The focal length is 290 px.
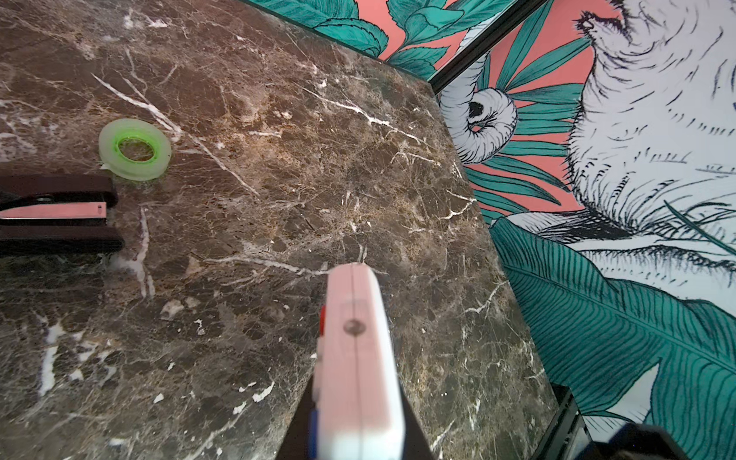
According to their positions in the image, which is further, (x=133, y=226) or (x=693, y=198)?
(x=693, y=198)

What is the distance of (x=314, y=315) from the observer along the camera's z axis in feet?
1.034

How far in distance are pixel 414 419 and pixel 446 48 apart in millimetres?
786

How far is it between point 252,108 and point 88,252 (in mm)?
221

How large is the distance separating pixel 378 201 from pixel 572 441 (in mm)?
562

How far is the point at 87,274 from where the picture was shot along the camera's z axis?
20.3cm

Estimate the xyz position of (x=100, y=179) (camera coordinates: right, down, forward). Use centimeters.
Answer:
(-19.5, -3.4, 20.2)

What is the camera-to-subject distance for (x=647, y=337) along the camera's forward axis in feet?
1.853

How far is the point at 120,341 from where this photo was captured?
20.4cm

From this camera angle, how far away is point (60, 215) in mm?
186

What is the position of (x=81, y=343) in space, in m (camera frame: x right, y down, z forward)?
(-0.195, 0.072, 0.191)

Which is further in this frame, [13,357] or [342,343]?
[13,357]

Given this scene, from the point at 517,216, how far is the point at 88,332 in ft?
2.419

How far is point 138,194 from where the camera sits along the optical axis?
0.786 feet

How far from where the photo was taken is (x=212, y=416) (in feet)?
0.746

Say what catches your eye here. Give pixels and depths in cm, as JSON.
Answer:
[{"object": "shiny black stapler", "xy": [54, 238], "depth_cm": 17.5}, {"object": "translucent green tape roll", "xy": [135, 149], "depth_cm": 24.0}, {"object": "polished metal strip", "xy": [48, 213], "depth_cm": 18.3}]

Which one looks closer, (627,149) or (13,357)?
(13,357)

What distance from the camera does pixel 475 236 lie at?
61.8cm
